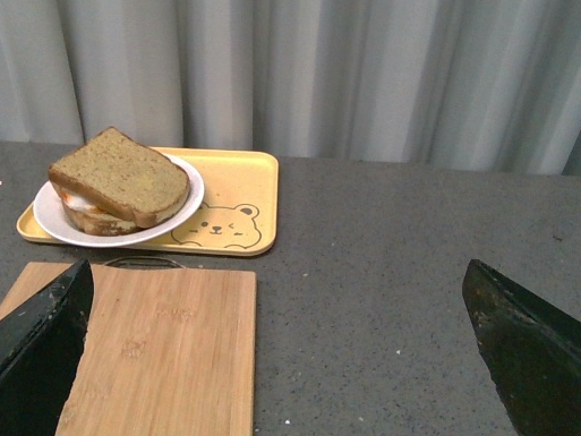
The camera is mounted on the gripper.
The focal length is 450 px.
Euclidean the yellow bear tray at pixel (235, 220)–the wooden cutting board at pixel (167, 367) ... 224 mm.
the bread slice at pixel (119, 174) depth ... 520 mm.
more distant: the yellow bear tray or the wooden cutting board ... The yellow bear tray.
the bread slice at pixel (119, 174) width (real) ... 141 mm.
